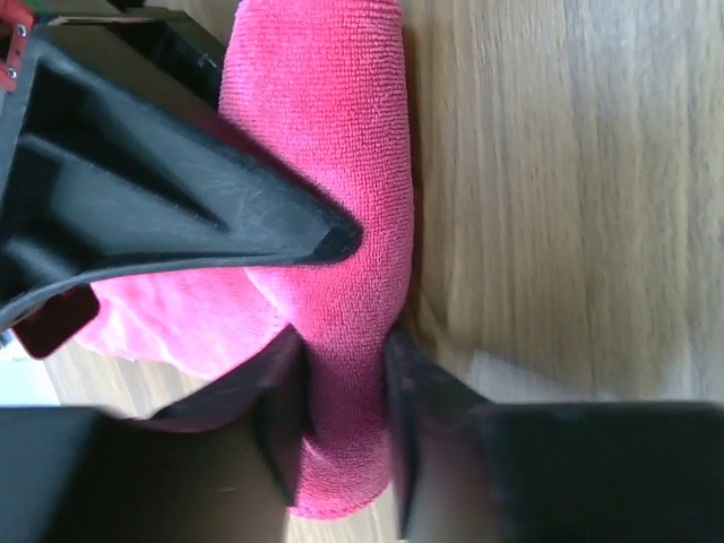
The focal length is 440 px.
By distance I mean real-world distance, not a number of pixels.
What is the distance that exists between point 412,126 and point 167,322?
0.158 meters

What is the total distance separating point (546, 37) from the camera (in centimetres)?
10.3

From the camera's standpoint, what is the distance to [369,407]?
0.131m

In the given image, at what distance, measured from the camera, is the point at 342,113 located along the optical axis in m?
0.108

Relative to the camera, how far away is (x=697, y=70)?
0.089 meters

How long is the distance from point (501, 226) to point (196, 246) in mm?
83

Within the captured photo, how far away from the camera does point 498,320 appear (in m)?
0.134

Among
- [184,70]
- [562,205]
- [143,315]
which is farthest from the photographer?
[143,315]

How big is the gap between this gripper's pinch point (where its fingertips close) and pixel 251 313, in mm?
51

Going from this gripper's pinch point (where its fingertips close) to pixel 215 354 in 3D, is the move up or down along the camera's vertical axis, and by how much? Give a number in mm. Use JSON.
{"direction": "down", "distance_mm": 20}

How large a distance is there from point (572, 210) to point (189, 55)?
0.384ft

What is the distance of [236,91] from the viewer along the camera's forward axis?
11.1 cm

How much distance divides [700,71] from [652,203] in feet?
0.090

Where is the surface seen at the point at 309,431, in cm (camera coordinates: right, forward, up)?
(-1.7, 13.2, -4.6)

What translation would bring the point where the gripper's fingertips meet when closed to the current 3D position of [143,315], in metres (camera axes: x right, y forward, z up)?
(-0.109, 0.078, -0.003)

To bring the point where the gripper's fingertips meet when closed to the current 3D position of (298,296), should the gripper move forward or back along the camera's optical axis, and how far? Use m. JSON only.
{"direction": "back", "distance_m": 0.026}

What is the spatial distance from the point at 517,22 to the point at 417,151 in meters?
0.041

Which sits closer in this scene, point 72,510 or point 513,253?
point 72,510

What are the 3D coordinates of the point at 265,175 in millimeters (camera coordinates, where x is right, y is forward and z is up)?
(-24, 105, 24)

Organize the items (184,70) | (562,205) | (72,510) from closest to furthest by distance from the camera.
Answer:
(72,510), (562,205), (184,70)

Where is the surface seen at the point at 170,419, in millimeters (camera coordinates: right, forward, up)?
(-30, 69, -22)

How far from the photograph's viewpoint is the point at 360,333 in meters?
0.125

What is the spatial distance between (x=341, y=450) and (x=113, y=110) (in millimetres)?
108

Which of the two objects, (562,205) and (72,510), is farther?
(562,205)

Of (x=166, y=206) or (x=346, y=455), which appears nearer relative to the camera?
(x=166, y=206)

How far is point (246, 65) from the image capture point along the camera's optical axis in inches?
4.29

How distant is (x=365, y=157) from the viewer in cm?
11.3
